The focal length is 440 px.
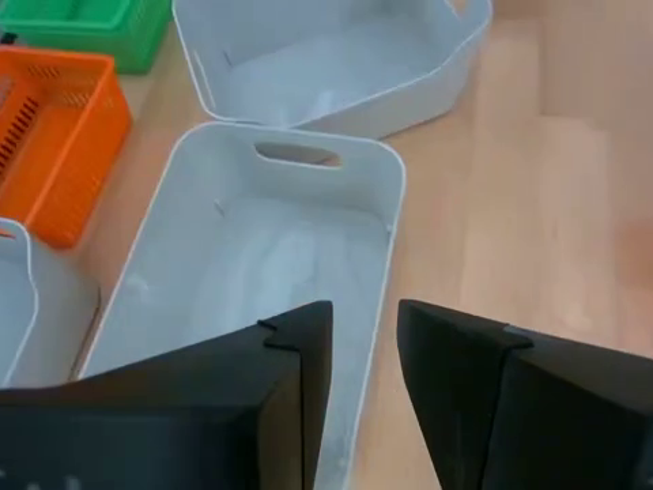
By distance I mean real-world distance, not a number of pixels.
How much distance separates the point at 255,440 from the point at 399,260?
277 mm

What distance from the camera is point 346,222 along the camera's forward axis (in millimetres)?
325

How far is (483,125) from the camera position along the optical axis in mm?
347

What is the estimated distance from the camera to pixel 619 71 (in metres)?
0.354

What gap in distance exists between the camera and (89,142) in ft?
1.090

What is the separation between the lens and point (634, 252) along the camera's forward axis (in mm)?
291

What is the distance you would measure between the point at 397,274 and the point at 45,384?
23.8 centimetres

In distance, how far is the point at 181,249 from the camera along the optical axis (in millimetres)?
289

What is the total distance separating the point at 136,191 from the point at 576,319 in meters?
0.337

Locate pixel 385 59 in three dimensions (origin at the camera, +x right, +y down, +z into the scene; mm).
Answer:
(52, -163, 388)

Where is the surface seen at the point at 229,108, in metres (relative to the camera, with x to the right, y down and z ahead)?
(-0.085, -0.119, 0.383)

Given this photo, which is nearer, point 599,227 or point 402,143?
point 599,227

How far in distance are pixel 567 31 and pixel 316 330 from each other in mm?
417

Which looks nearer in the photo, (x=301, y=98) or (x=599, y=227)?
(x=599, y=227)

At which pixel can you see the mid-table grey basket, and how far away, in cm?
[280,259], 31.9 cm

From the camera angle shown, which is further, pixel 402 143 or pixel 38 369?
pixel 402 143

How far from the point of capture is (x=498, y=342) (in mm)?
63

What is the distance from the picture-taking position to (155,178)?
36.3cm
